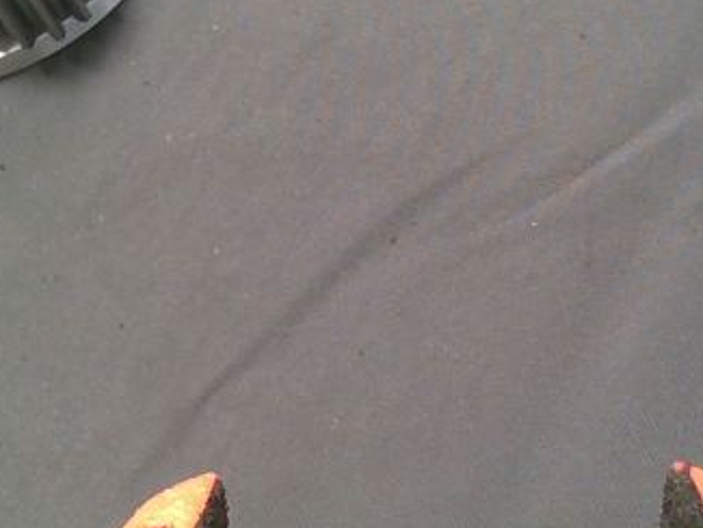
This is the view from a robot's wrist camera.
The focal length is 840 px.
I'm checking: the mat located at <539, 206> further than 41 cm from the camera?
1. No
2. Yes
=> 1.
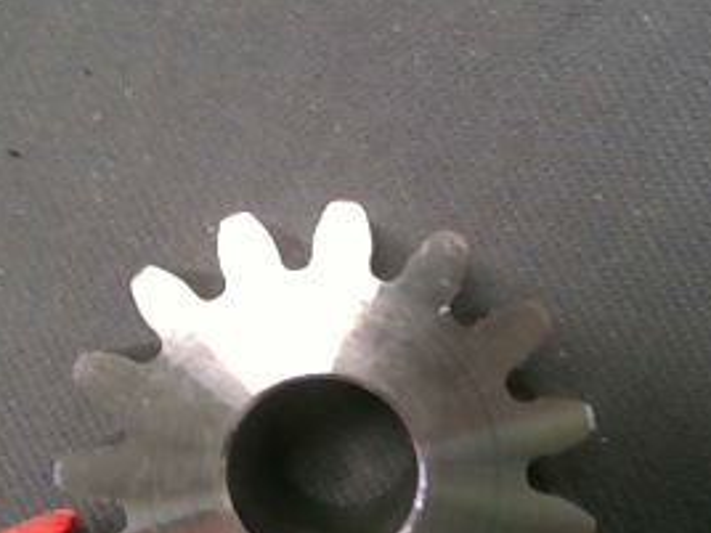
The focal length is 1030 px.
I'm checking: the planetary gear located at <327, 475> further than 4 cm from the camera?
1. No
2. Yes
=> 2.
